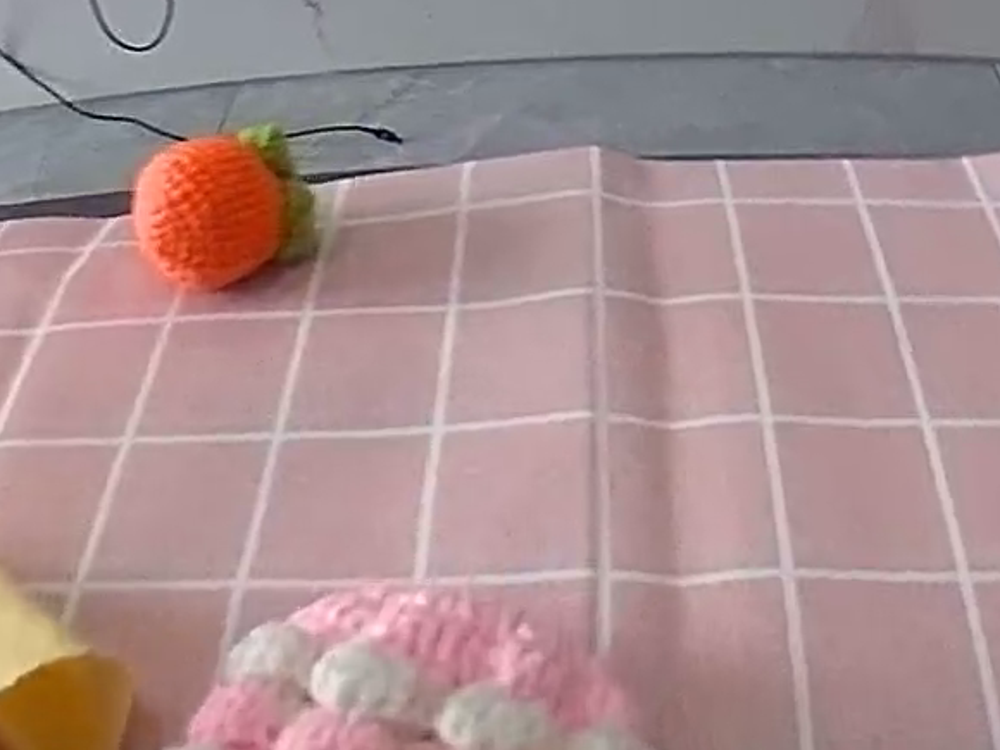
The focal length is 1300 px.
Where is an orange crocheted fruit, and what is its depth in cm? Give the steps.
Pixel: (214, 216)
Edge pixels: (139, 246), (288, 171)
Size in pixels = √((288 - 139)² + (246 - 171)²) = 167 px
Actual size ≈ 4.4 cm
Distance from the camera = focal length × actual size / size in pixels = 1300 × 4.4 / 167 = 34.3 cm
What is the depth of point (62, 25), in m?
1.259
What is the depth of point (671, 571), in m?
0.263
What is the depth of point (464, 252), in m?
0.346
